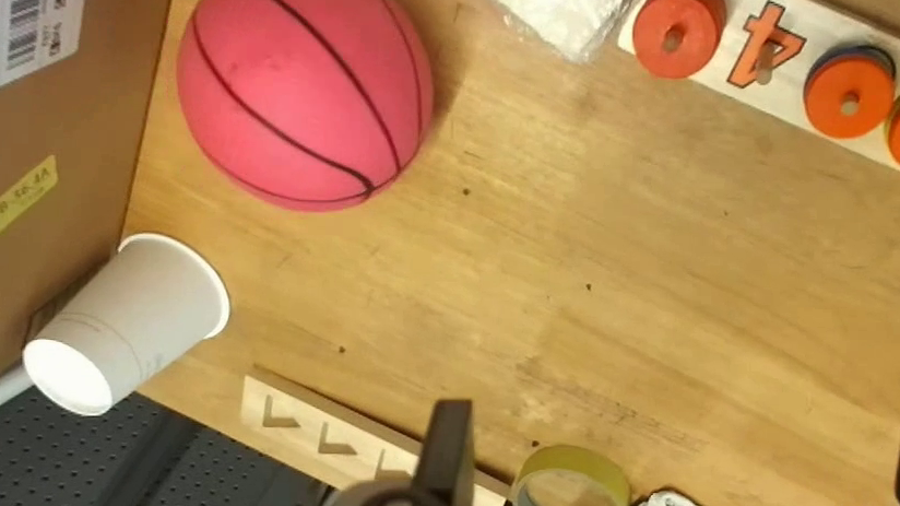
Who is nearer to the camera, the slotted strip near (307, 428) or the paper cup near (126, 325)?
the paper cup
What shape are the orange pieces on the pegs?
They are round discs with a peg through the middle.
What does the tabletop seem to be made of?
It seems to be made of wood.
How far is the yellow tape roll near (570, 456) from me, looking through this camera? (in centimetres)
57.0 centimeters
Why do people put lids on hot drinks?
Lids help keep drinks warm and prevent spills.
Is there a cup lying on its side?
Yes, a pale one.
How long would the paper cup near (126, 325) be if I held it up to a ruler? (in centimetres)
13.1 centimeters
